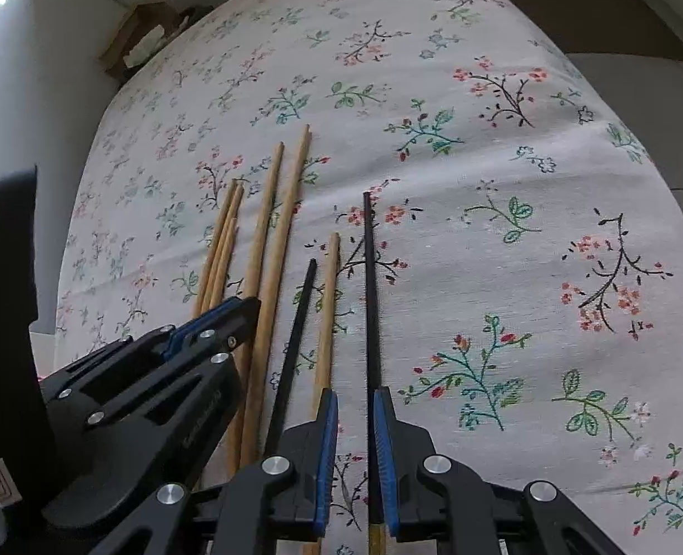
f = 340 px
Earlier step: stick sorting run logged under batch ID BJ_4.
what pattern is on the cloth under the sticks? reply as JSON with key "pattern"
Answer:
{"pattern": "floral sprigs"}
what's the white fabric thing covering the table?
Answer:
a tablecloth
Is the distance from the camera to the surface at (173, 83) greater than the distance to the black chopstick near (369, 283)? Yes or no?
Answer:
yes
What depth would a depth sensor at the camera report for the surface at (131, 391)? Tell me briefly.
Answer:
3.8 in, roughly.
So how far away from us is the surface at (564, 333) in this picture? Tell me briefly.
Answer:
I'd say 4.4 in.
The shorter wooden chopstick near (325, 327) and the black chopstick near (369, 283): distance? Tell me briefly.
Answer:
My estimate is 1.2 in.
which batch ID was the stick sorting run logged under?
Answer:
The run was logged under batch ID BJ_4.
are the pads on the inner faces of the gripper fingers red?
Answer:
no, they're blue
